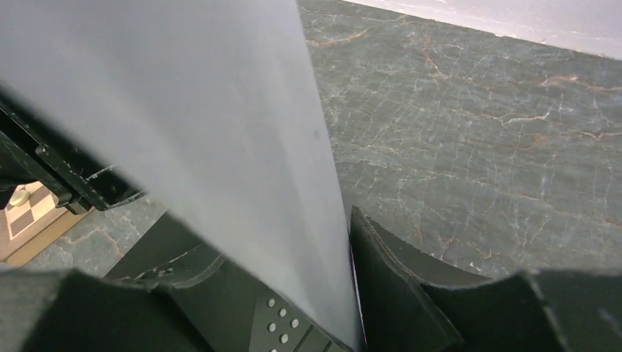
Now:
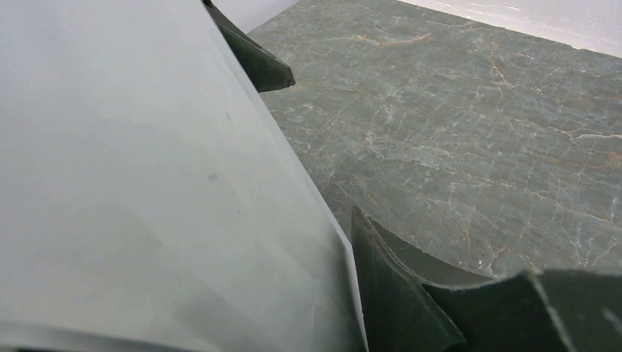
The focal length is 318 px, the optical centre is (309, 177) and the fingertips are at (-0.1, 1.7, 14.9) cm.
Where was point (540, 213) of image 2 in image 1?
[481, 199]
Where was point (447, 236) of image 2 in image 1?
[400, 233]
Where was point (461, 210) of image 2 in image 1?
[411, 206]
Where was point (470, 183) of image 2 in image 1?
[417, 178]
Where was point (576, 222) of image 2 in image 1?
[513, 204]
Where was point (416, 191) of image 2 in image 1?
[367, 192]
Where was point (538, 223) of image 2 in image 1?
[480, 209]
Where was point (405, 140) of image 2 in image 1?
[352, 141]
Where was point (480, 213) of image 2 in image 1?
[429, 206]
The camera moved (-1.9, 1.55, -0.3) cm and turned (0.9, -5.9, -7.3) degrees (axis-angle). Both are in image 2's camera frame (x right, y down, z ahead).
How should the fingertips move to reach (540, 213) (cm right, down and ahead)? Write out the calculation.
Match in image 1: (481, 199)
Lens distortion: small
Without the rotation = (481, 199) rotated by (-0.9, 5.9, 7.3) degrees = (521, 231)
Disparity in x = 521 - 540 = -19 px
Pixels from centre = 521 - 309 = 212 px
Depth = (focal length · move right - pixels from centre · move ahead) / disparity = (318 · (-1.9) - 212 · (-0.3)) / (-19) = (-604.2 - (-63.6)) / (-19) = -540.6 / (-19) = 28.5 cm
Right of the camera ≈ 21.0 cm
Down from the camera ≈ 3.2 cm
Offset = (right, down, depth) - fingertips = (21.0, 3.2, 28.5) - (-0.1, 1.7, 14.9) = (21.1, 1.5, 13.6) cm
Between the fingers? no
